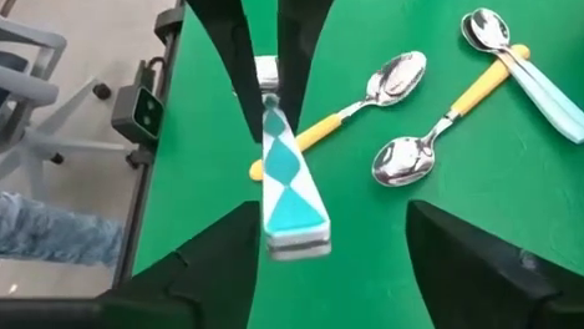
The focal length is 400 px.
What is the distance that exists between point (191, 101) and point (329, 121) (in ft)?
0.514

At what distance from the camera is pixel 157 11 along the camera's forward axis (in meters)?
1.834

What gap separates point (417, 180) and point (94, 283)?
1.261 meters

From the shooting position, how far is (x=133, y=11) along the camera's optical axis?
6.164 ft

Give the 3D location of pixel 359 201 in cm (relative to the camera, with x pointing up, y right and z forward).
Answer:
(-3.1, 5.6, 34.0)

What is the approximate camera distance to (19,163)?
1.507 meters

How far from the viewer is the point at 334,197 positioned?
0.347 metres

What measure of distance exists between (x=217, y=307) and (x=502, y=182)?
308 mm

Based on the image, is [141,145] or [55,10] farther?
[55,10]

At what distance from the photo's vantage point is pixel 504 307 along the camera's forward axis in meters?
0.066

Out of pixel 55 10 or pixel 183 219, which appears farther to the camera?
pixel 55 10

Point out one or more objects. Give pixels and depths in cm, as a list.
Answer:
- teal-and-white patterned handle (292, 187): 10.6 cm
- light-blue-handled spoon (541, 75): 33.8 cm

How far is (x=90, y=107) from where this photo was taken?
165.0 centimetres

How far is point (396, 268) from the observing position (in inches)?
12.24

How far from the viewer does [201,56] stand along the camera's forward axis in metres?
0.454

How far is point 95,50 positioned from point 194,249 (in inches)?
80.08

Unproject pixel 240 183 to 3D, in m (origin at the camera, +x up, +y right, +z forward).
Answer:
(-0.018, -0.047, 0.374)

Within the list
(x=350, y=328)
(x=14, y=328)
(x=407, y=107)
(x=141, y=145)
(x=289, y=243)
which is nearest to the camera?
(x=14, y=328)
